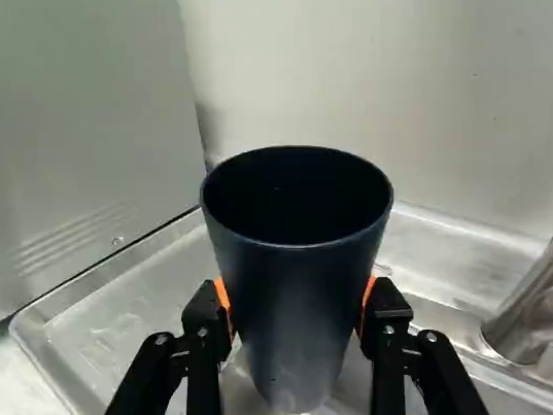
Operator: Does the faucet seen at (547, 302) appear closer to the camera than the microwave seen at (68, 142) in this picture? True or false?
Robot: True
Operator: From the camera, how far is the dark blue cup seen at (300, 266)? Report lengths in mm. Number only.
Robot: 81
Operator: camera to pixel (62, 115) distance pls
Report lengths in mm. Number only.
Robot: 266
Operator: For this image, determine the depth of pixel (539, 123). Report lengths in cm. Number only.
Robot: 24
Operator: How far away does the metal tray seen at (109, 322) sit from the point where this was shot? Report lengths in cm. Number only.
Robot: 28
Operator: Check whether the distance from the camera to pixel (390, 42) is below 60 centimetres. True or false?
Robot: True
